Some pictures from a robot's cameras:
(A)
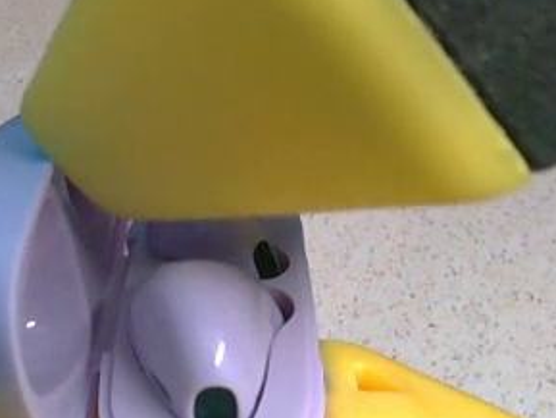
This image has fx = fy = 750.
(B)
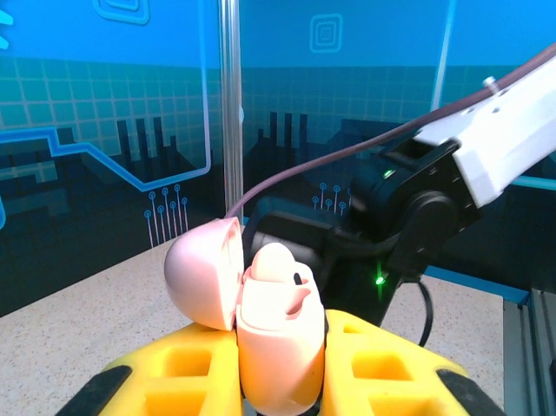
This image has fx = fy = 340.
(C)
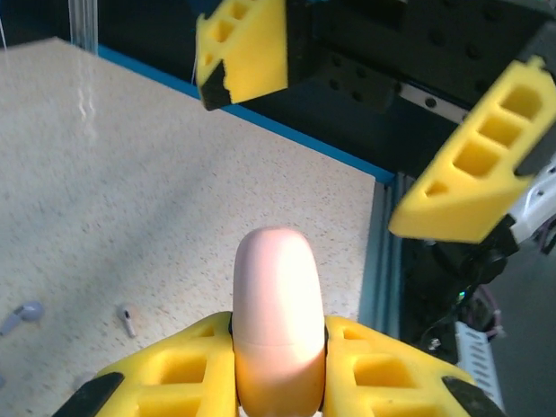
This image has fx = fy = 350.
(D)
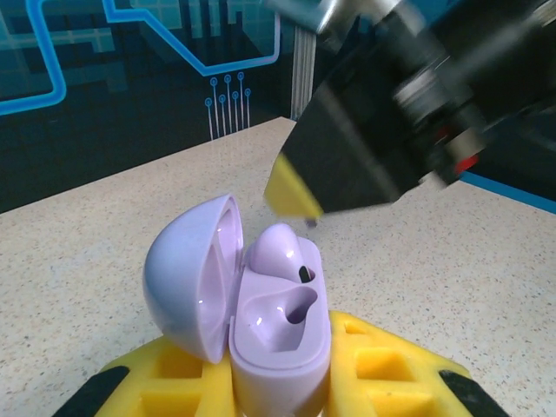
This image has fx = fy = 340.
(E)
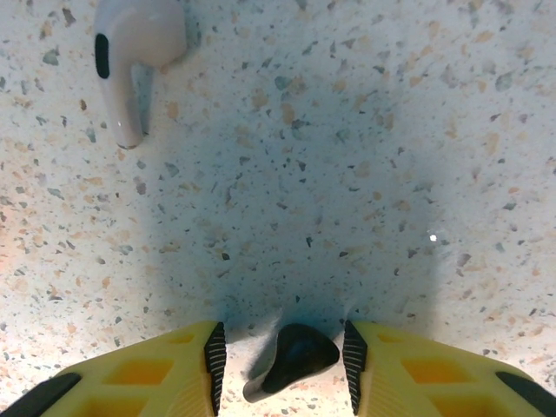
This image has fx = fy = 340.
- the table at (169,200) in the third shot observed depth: 45.7cm
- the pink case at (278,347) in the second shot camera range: 6.8cm
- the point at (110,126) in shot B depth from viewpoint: 65.7cm
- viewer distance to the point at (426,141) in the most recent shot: 7.4cm
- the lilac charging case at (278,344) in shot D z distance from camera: 6.7cm
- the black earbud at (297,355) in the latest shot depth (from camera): 8.5cm
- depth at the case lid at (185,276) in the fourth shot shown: 5.8cm
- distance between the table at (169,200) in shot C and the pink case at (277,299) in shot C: 41.3cm
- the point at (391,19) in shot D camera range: 11.9cm
